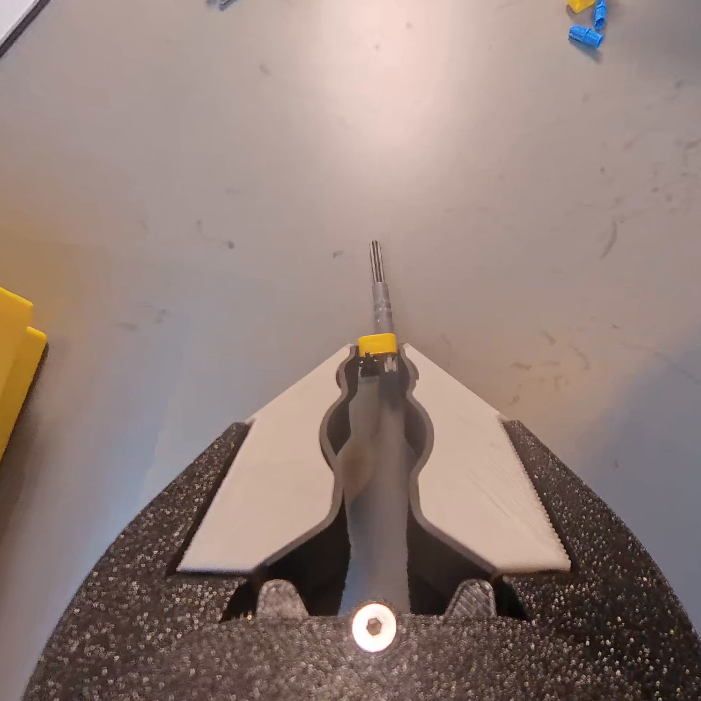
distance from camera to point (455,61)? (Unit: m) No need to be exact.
0.20 meters
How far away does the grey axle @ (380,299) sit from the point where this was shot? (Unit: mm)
161 millimeters
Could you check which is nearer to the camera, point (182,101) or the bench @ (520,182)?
The bench @ (520,182)
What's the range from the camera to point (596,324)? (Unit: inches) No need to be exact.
6 inches
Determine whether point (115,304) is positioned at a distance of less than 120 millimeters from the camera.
No
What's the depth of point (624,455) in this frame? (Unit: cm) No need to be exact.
13 centimeters
